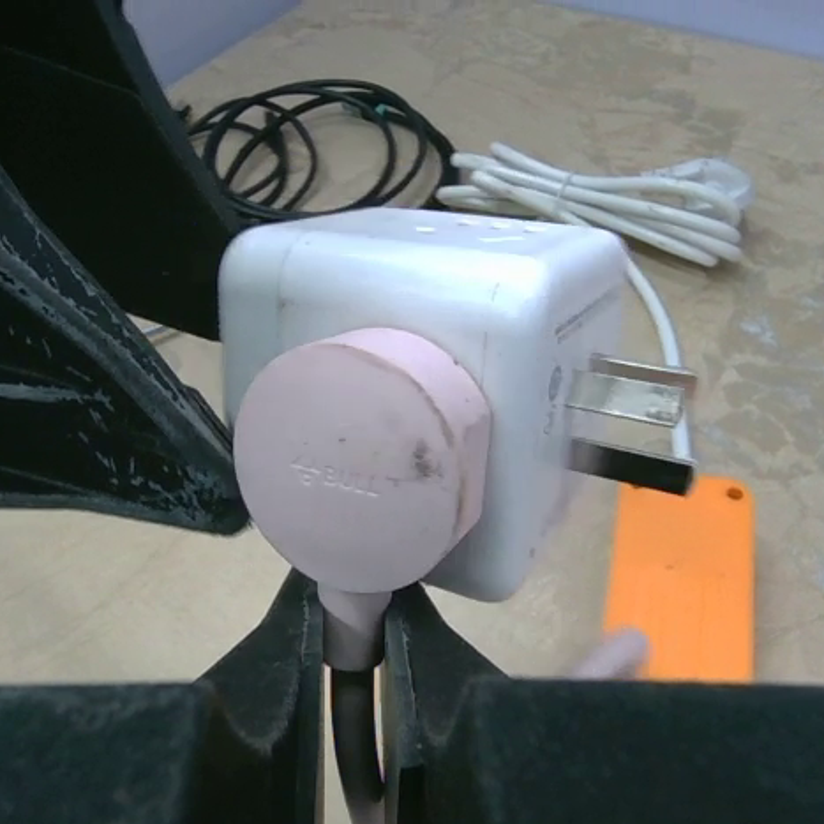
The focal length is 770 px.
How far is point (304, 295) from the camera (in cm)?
11.5
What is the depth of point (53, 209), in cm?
16.7
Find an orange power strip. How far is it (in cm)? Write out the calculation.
Pixel: (681, 537)
Edge pixels: (611, 579), (754, 579)
Apparent span = 754 − 611 = 143 px
Real span ≈ 4.9 cm
Distance = focal length × real span / apparent span = 770 × 4.9 / 143 = 26.4 cm
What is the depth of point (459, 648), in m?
0.097
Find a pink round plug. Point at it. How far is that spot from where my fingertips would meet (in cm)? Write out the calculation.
Where the fingertips would meet: at (357, 570), depth ≈ 14.8 cm
Pink round plug: at (360, 424), depth ≈ 10.1 cm
Forward = object depth − fingertip depth = 10.1 − 14.8 = -4.7 cm
Right of the fingertips ≈ 0.1 cm
Down from the fingertips ≈ -2.7 cm
Total distance = √(forward² + right² + down²) = √((-4.7)² + 0.1² + (-2.7)²) = 5.4 cm
